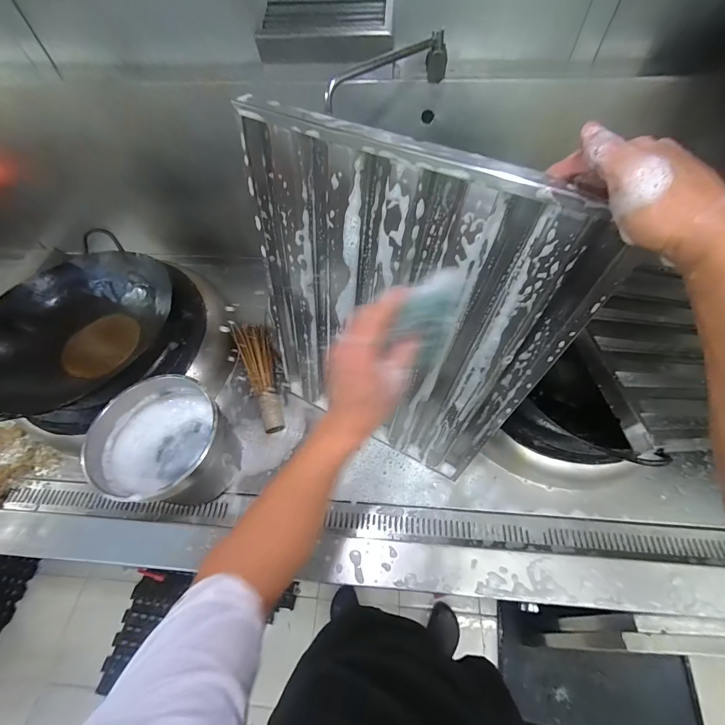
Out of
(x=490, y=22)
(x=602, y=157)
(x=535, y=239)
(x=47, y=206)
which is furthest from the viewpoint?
(x=47, y=206)

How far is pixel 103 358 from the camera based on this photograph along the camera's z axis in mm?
780

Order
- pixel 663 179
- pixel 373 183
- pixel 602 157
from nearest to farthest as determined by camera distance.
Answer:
pixel 663 179 → pixel 602 157 → pixel 373 183

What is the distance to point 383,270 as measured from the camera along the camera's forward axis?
0.441 meters

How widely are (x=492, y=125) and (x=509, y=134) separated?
0.145 ft

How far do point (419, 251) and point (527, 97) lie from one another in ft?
1.757

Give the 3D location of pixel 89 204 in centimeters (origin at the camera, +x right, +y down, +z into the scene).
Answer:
(-85.8, -49.6, 104.0)

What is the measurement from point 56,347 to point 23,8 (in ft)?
2.303

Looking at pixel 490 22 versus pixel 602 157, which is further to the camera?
pixel 490 22

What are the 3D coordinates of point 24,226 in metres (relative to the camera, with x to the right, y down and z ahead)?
(-1.052, -0.423, 1.032)

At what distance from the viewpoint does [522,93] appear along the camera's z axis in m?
0.667

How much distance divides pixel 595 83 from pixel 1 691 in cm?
230.5

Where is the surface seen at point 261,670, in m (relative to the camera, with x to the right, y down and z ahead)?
(-0.332, 1.009, 1.085)

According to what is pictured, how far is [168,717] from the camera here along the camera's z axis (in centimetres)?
21.7

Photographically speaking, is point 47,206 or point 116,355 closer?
point 116,355

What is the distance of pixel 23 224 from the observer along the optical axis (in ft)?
3.382

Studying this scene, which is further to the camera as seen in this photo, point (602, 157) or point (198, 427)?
point (198, 427)

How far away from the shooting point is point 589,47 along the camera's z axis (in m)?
0.660

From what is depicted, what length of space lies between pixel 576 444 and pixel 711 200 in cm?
54.1

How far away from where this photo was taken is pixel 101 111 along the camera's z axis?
0.863m

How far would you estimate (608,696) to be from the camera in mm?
1002

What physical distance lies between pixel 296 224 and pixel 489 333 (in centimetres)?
30.1

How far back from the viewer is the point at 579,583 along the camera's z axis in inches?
23.06
